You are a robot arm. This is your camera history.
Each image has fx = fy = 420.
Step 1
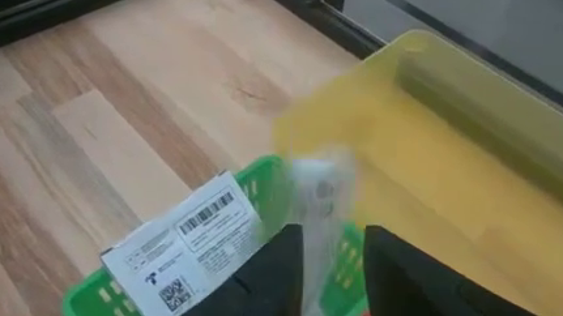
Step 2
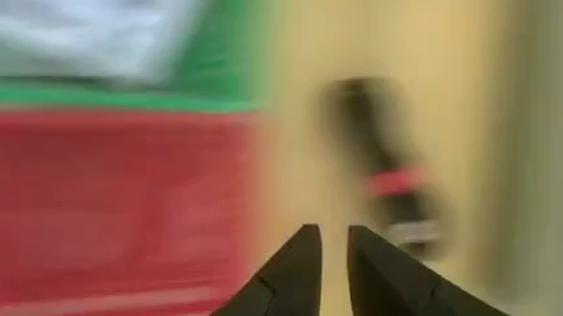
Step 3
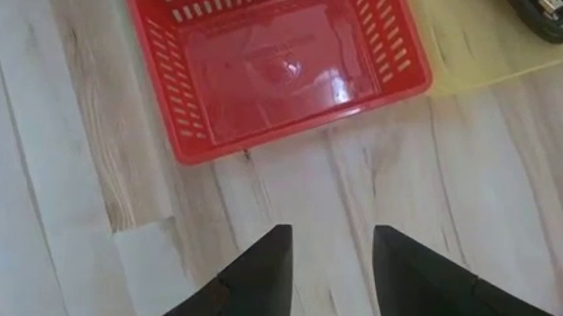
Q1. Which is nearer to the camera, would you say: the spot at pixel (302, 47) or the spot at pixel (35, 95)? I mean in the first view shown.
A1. the spot at pixel (35, 95)

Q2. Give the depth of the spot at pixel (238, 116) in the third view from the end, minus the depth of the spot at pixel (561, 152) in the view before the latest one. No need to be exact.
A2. 12cm

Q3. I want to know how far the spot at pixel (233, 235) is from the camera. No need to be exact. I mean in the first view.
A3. 25cm

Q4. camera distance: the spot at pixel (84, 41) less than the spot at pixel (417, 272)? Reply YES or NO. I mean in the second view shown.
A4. NO

